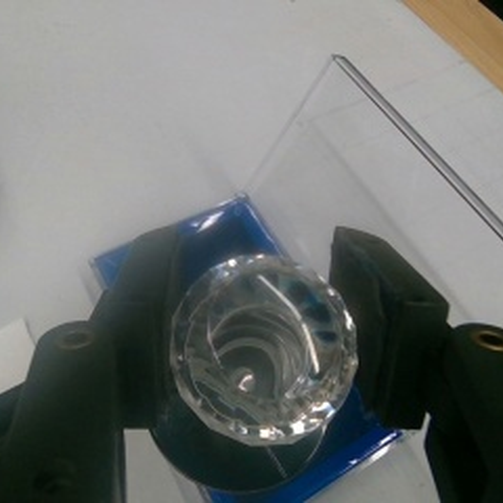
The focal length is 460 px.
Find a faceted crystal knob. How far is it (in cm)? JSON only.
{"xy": [265, 380], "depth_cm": 8.4}
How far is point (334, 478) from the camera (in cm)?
17.8
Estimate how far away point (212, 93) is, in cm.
29.5
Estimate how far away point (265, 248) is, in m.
0.225
